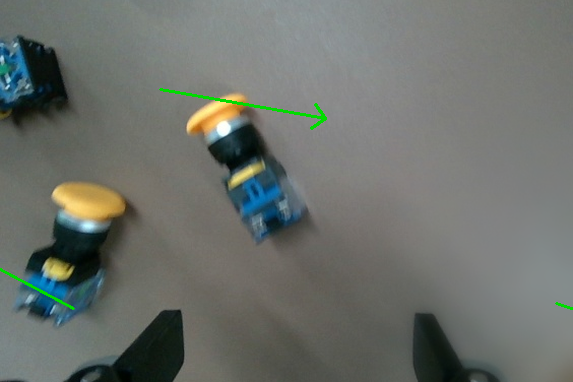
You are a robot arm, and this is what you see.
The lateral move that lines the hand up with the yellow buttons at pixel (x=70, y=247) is 13.8 centimeters left.
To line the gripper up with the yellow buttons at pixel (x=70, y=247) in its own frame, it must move 1.2 centimeters up.
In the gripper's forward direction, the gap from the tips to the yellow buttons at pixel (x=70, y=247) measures 6.6 centimeters.
